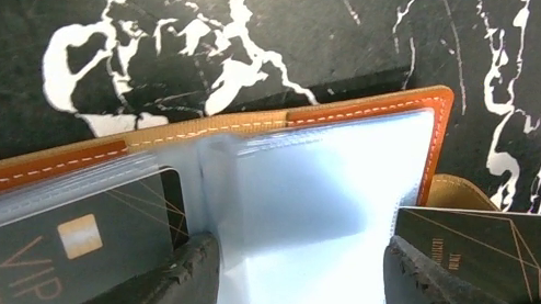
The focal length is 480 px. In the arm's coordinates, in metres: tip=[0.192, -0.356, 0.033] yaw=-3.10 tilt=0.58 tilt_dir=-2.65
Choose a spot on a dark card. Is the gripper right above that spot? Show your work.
Dark card: pixel (32, 267)
Spot straight below the gripper: (298, 237)
Error right in the image: about -0.071 m
Error up in the image: about 0.017 m (measured parallel to the ground, though from here the point appears below the landing spot)
Image right, in the arm's axes = (cos(yaw), sin(yaw)) = (cos(-3.10), sin(-3.10)) = (-0.999, -0.042)
Image up, in the arm's axes = (-sin(yaw), cos(yaw)) = (0.042, -0.999)
Move = error right * image right + error up * image up = -0.071 * (-0.999, -0.042) + 0.017 * (0.042, -0.999) = (0.072, -0.014) m
New position = tip + move = (0.192, -0.356) + (0.072, -0.014) = (0.264, -0.370) m
Distance to move = sqrt(0.072^2 + (-0.014)^2) = 0.073 m
Lined up (within 0.02 m)? 0.073 >= 0.02, so no
